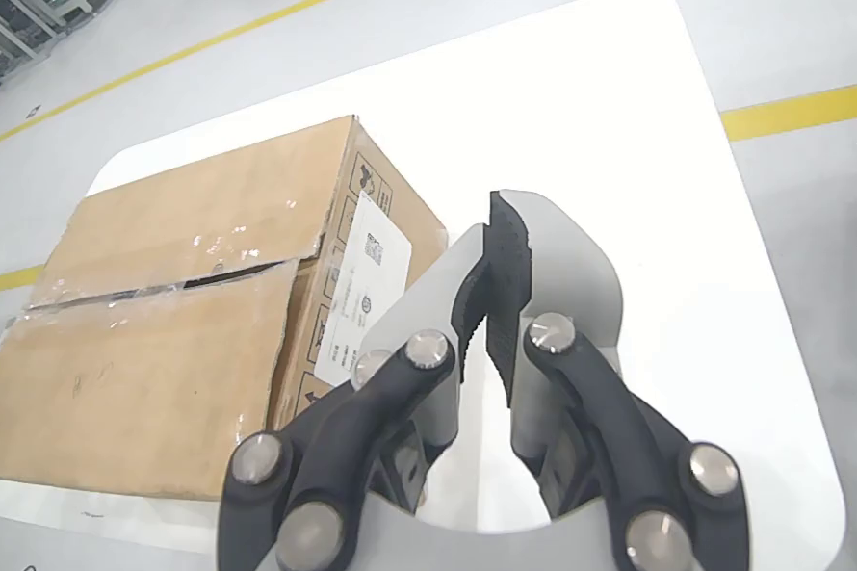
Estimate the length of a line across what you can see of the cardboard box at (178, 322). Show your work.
Actual span: about 32.1 cm
Endpoints: (7, 478), (374, 144)
Span in the image = sqrt((374 - 7)^2 + (478 - 144)^2) = 496 px
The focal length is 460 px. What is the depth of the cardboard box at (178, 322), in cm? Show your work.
Distance = focal length * actual span / span in the image = 460 * 32.1 / 496 = 29.8 cm
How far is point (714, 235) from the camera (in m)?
0.354
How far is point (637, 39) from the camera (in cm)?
50.1
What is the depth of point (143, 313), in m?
0.298
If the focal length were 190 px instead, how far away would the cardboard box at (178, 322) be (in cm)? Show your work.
Distance = focal length * actual span / span in the image = 190 * 32.1 / 496 = 12.3 cm
